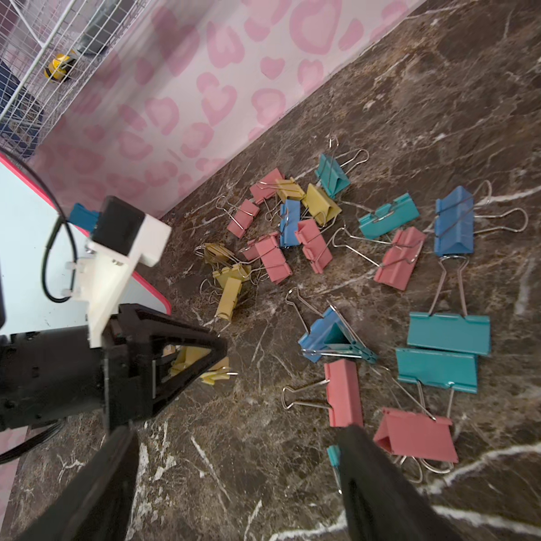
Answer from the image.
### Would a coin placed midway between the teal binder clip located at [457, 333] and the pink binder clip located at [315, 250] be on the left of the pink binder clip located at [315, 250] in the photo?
no

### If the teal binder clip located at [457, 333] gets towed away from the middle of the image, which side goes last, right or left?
left

